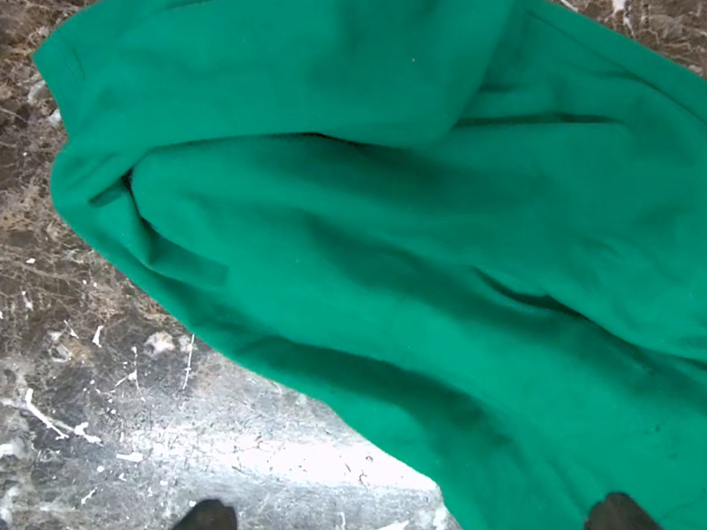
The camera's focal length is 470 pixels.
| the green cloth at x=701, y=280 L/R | Right. |
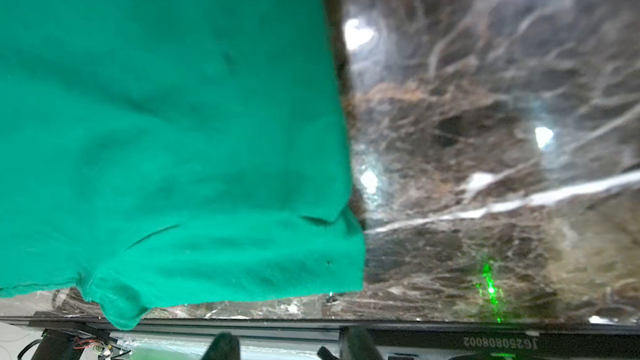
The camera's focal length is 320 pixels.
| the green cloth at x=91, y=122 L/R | Left. |
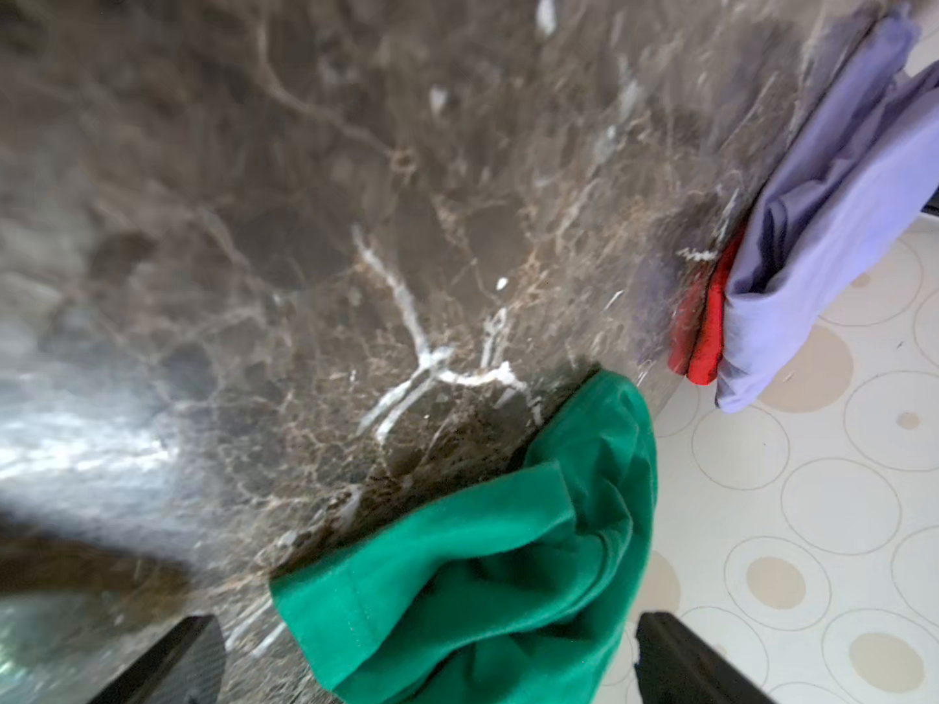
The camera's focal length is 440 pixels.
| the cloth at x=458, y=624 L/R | Right. |
